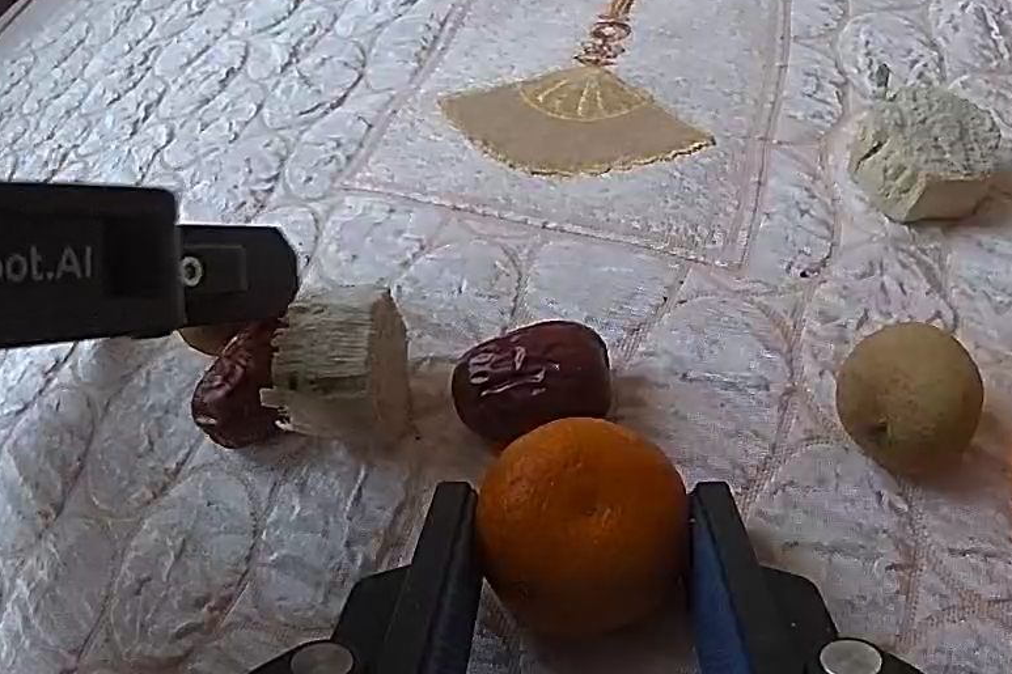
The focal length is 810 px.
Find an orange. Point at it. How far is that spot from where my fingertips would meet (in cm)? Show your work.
Where the fingertips would meet: pixel (571, 527), depth ≈ 12.9 cm
Orange: pixel (578, 524), depth ≈ 10.6 cm
Forward = object depth - fingertip depth = 10.6 - 12.9 = -2.3 cm
Right of the fingertips ≈ 0.1 cm
Down from the fingertips ≈ -0.7 cm
Straight-line distance = √(forward² + right² + down²) = √((-2.3)² + 0.1² + (-0.7)²) = 2.4 cm
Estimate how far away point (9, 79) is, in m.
0.318
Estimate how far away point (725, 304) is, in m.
0.156
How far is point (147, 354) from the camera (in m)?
0.177
